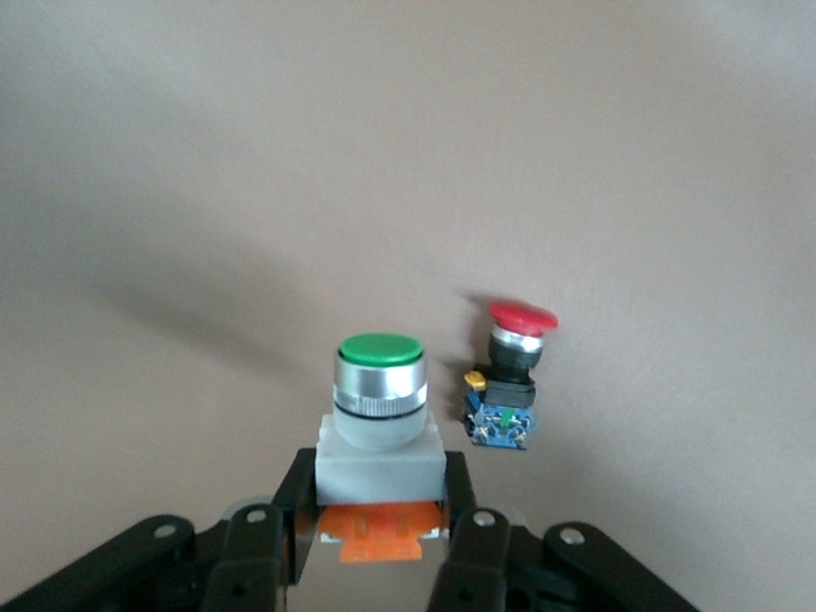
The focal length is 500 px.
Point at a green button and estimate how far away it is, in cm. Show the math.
Location: (366, 349)
Opposite edges: (339, 349), (422, 349)
Span in pixels = 422 - 339 = 83 px
Real span ≈ 2.4 cm
Distance from the camera = focal length × real span / span in pixels = 500 × 2.4 / 83 = 14.5 cm
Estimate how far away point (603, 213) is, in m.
0.284
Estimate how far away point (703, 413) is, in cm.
32.0
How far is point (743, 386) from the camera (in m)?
0.321
